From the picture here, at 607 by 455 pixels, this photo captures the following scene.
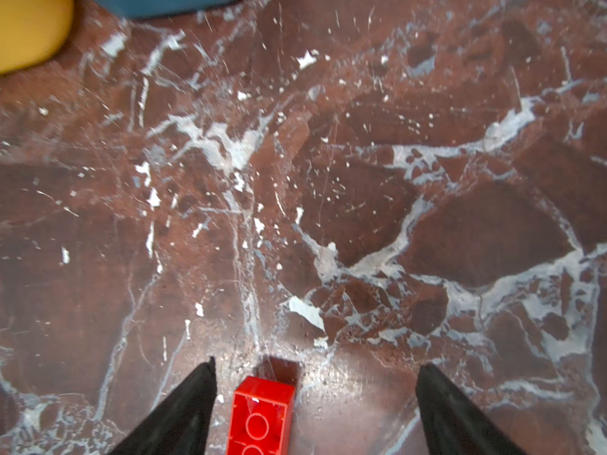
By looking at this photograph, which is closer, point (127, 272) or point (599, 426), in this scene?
point (599, 426)

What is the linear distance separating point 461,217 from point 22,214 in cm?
32.4

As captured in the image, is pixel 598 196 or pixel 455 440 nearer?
pixel 455 440

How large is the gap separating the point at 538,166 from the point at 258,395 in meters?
0.201

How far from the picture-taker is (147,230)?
19.0 cm

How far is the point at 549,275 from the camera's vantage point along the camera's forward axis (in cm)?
13.8

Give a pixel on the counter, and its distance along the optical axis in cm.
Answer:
(470, 236), 14.8 cm

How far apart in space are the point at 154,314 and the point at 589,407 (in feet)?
0.866

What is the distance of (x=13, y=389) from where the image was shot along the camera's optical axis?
202mm

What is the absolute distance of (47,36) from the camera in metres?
0.196

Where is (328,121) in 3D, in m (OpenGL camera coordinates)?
(0.017, 0.066, -0.170)

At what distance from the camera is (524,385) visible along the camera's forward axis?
0.449 ft

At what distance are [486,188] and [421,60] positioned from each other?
8.6 centimetres

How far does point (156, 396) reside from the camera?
0.179 meters

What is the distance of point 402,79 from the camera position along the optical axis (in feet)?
0.534

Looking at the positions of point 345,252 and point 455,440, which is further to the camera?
point 345,252

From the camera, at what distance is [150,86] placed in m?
0.199

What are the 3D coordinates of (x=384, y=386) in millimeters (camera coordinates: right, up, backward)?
(48, -88, -151)
